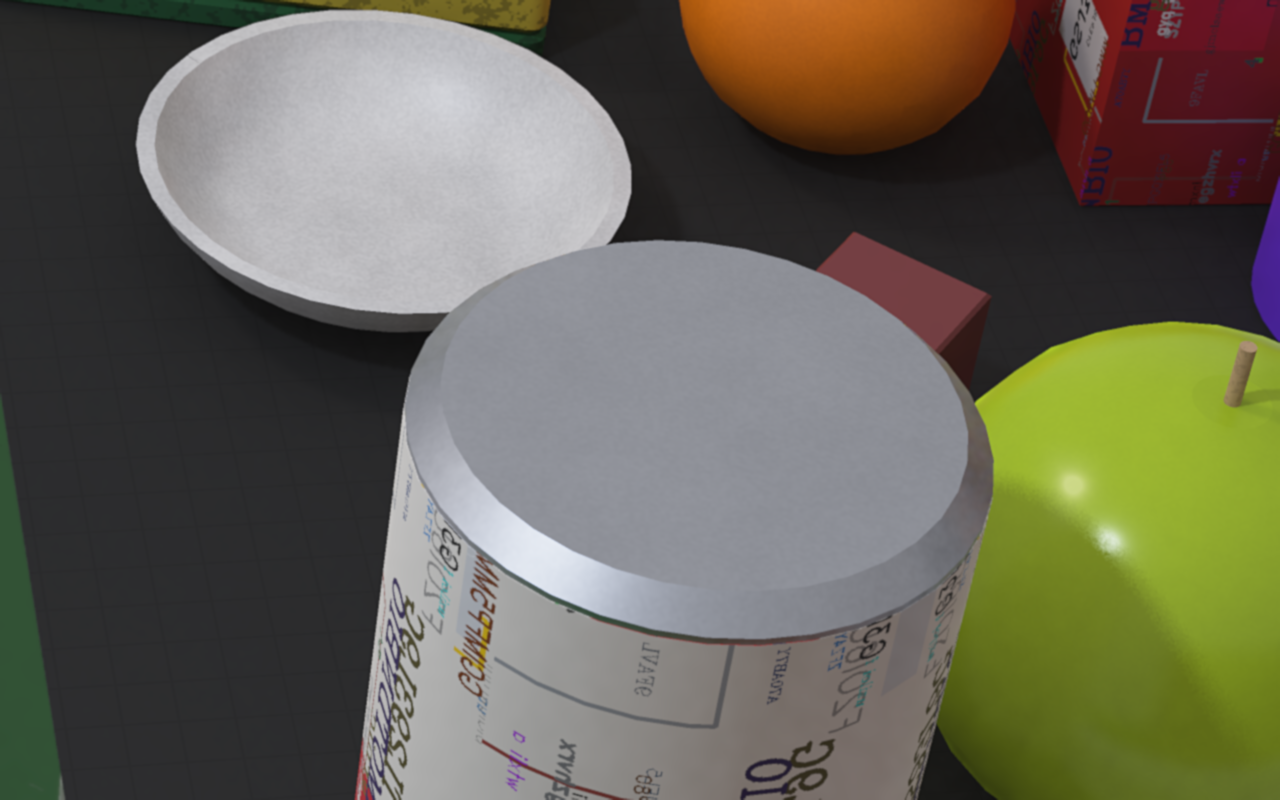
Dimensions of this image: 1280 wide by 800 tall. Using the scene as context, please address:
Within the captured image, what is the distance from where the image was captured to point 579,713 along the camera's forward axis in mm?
492

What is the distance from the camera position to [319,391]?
2.191ft

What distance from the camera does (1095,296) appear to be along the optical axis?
714mm

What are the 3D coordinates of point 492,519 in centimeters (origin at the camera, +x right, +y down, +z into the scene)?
(-1.8, 1.4, 48.7)

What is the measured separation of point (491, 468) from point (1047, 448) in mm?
112

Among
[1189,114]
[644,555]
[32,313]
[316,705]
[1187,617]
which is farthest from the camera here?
[1189,114]

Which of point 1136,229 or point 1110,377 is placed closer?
point 1110,377

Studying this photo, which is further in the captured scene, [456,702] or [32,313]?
[32,313]

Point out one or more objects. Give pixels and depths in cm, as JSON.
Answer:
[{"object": "bowl", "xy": [378, 163], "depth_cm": 71.0}]

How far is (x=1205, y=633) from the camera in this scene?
56.1cm

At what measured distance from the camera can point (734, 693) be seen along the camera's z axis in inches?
19.17

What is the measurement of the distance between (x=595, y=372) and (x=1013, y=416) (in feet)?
0.319

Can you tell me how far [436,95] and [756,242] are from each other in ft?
0.203

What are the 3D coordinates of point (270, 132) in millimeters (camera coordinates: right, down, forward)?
(-64, -46, 709)

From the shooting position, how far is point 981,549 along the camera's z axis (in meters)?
0.576

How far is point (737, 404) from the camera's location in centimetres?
50.7

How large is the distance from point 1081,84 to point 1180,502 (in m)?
0.179

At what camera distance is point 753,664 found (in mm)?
484
